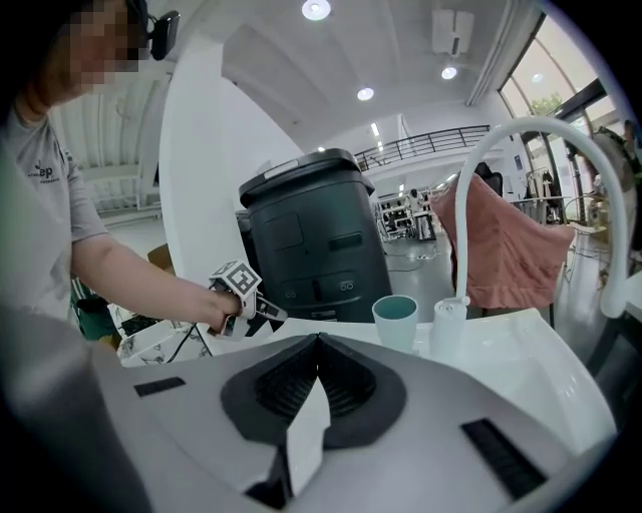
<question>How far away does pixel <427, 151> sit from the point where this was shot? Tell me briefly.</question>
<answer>3.84 meters, roughly.</answer>
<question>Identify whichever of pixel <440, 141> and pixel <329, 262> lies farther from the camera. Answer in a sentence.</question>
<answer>That would be pixel <440, 141>.</answer>
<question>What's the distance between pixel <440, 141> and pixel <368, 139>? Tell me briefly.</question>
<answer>approx 2.48 meters</answer>
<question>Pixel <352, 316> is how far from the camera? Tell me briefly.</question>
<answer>Somewhere near 0.57 meters.</answer>
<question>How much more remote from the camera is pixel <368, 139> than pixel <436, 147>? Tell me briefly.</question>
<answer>Roughly 0.93 meters.</answer>
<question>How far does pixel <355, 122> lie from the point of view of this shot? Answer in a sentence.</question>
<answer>That's 4.02 meters.</answer>
